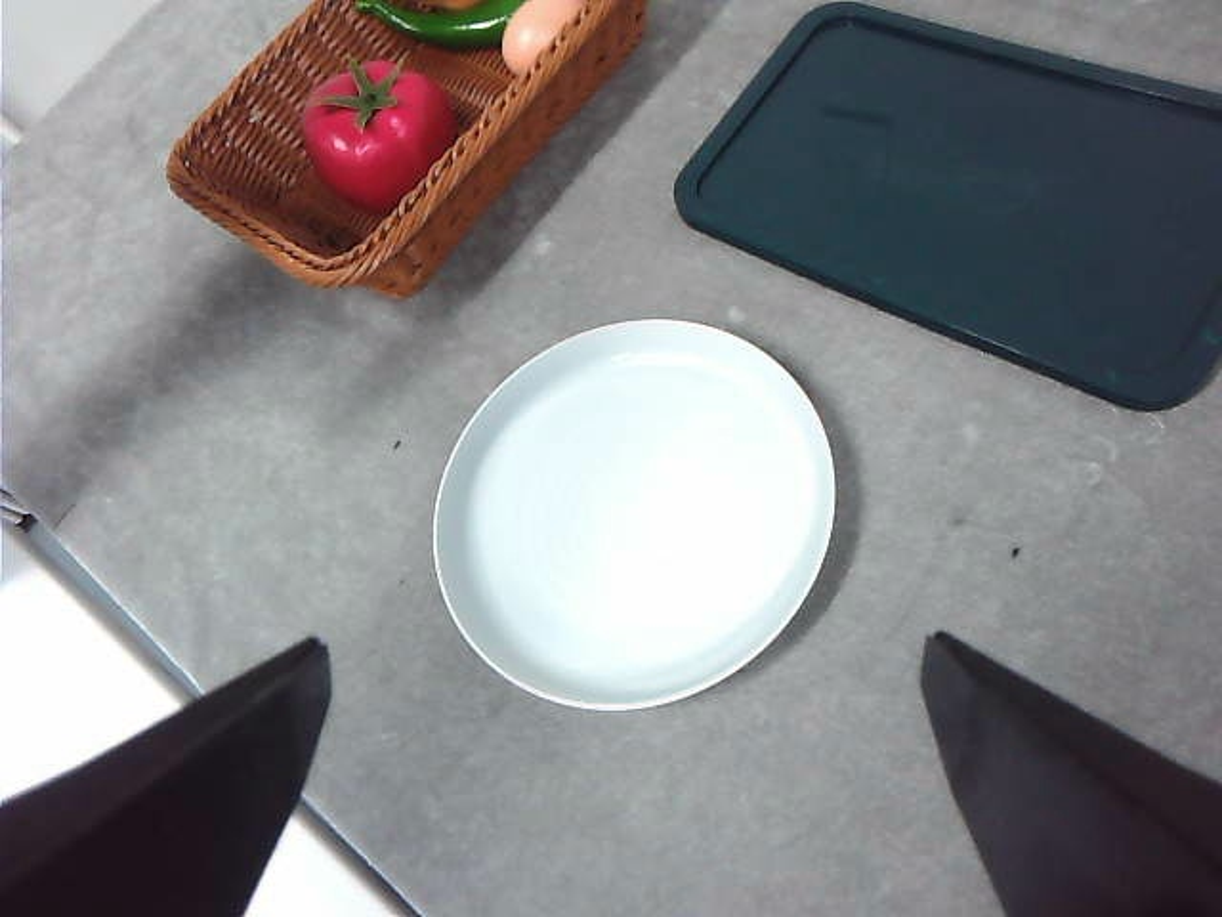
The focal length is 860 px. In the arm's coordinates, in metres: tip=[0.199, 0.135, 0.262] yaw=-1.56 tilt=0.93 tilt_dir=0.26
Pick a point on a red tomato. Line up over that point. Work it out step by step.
Red tomato: at (377, 130)
Spot straight below the gripper: (824, 843)
Error right in the image ~ -0.187 m
Error up in the image ~ 0.342 m
Image right, in the arm's axes = (cos(yaw), sin(yaw)) = (cos(-1.56), sin(-1.56)) = (0.011, -1.000)
Image up, in the arm's axes = (-sin(yaw), cos(yaw)) = (1.000, 0.011)
Move = error right * image right + error up * image up = -0.187 * (0.011, -1.000) + 0.342 * (1.000, 0.011) = (0.340, 0.191) m
Goal = tip + move = (0.199, 0.135) + (0.340, 0.191) = (0.539, 0.326) m
Length of the move = sqrt(0.340**2 + 0.191**2) = 0.390 m
Lined up to begin with (within 0.02 m)? 0.390 >= 0.02, so no
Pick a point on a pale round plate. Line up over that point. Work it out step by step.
Pale round plate: at (634, 509)
Spot straight below the gripper: (824, 843)
Error right in the image ~ -0.068 m
Error up in the image ~ 0.140 m
Image right, in the arm's axes = (cos(yaw), sin(yaw)) = (cos(-1.56), sin(-1.56)) = (0.011, -1.000)
Image up, in the arm's axes = (-sin(yaw), cos(yaw)) = (1.000, 0.011)
Move = error right * image right + error up * image up = -0.068 * (0.011, -1.000) + 0.140 * (1.000, 0.011) = (0.139, 0.070) m
Goal = tip + move = (0.199, 0.135) + (0.139, 0.070) = (0.338, 0.205) m
Length of the move = sqrt(0.139**2 + 0.070**2) = 0.156 m
Lined up to begin with (within 0.02 m)? 0.156 >= 0.02, so no
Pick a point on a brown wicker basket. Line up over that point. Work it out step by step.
Brown wicker basket: at (411, 213)
Spot straight below the gripper: (824, 843)
Error right in the image ~ -0.165 m
Error up in the image ~ 0.287 m
Image right, in the arm's axes = (cos(yaw), sin(yaw)) = (cos(-1.56), sin(-1.56)) = (0.011, -1.000)
Image up, in the arm's axes = (-sin(yaw), cos(yaw)) = (1.000, 0.011)
Move = error right * image right + error up * image up = -0.165 * (0.011, -1.000) + 0.287 * (1.000, 0.011) = (0.285, 0.168) m
Goal = tip + move = (0.199, 0.135) + (0.285, 0.168) = (0.484, 0.303) m
Length of the move = sqrt(0.285**2 + 0.168**2) = 0.331 m
Lined up to begin with (within 0.02 m)? 0.331 >= 0.02, so no
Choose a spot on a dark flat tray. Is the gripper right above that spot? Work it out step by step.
Dark flat tray: at (974, 191)
Spot straight below the gripper: (824, 843)
Error right in the image ~ 0.104 m
Error up in the image ~ 0.282 m
Image right, in the arm's axes = (cos(yaw), sin(yaw)) = (cos(-1.56), sin(-1.56)) = (0.011, -1.000)
Image up, in the arm's axes = (-sin(yaw), cos(yaw)) = (1.000, 0.011)
Move = error right * image right + error up * image up = 0.104 * (0.011, -1.000) + 0.282 * (1.000, 0.011) = (0.283, -0.101) m
Goal = tip + move = (0.199, 0.135) + (0.283, -0.101) = (0.482, 0.034) m
Length of the move = sqrt(0.283**2 + (-0.101)**2) = 0.300 m
Lined up (within 0.02 m)? 0.300 >= 0.02, so no
